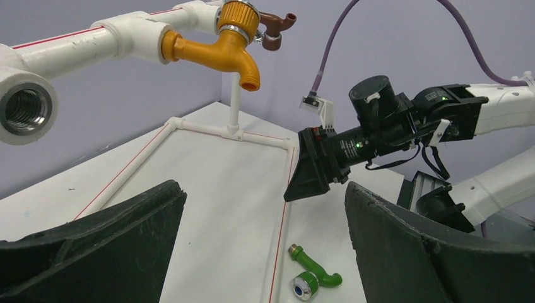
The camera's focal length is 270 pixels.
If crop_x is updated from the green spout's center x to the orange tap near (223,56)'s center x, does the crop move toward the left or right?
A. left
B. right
A
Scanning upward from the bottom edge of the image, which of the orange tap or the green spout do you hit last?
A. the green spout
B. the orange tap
B
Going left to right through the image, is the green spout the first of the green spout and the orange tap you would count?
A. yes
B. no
B
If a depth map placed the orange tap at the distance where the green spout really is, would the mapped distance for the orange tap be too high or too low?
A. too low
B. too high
B
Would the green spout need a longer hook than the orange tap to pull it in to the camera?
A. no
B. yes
B
